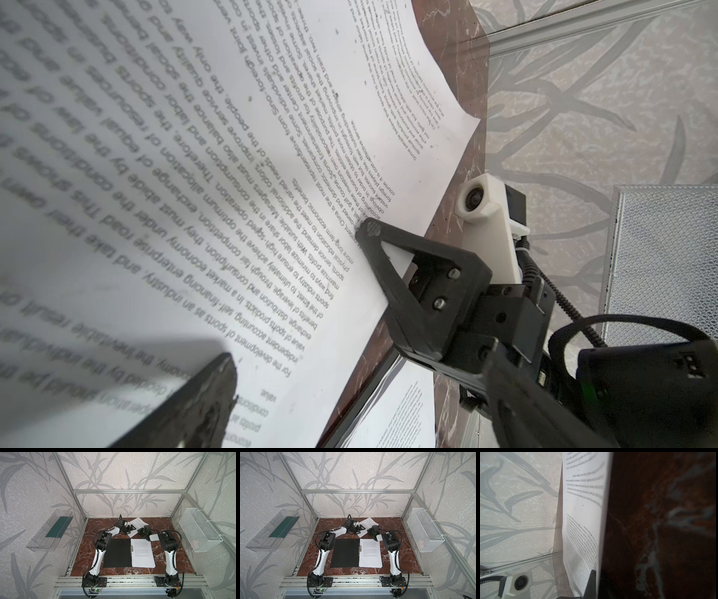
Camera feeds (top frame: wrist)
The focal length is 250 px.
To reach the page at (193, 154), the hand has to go left.
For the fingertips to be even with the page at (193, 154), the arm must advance 2.1 centimetres.
